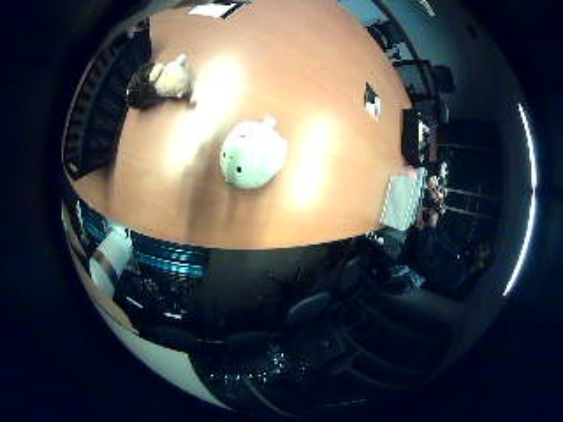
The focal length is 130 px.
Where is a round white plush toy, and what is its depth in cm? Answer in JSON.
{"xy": [252, 153], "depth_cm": 19.5}
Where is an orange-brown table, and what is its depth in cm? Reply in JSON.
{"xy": [317, 60], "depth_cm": 35.4}
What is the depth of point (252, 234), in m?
0.332
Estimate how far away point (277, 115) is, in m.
0.322
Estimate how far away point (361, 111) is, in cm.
50.8
